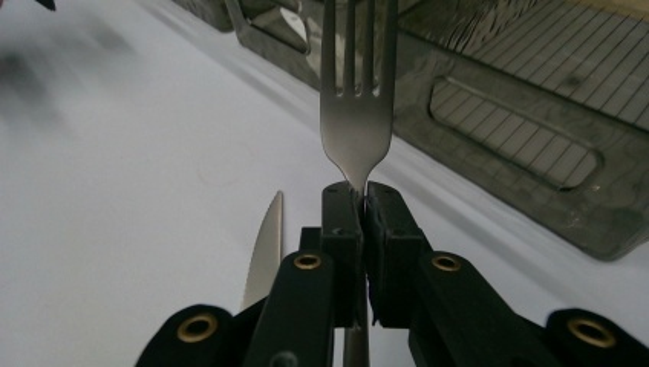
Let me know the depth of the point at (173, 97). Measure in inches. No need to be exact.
Approx. 11 in
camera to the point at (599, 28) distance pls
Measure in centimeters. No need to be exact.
Approx. 28 cm
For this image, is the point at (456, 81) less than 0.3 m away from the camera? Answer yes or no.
Yes
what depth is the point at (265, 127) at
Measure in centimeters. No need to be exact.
Approx. 25 cm
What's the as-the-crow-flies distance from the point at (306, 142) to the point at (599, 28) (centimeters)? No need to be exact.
Approx. 27 cm
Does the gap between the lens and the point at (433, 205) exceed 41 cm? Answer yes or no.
No
